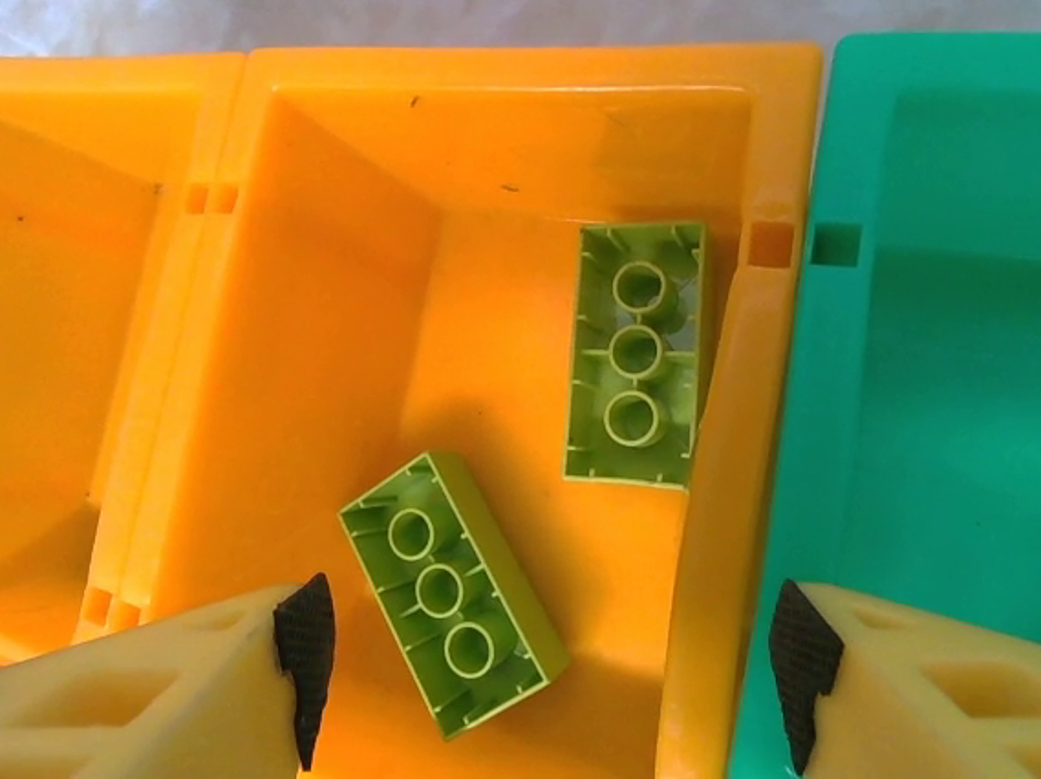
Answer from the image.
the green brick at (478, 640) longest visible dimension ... 63 mm
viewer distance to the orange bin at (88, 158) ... 238 mm
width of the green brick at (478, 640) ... 35 mm
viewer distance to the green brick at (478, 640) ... 180 mm
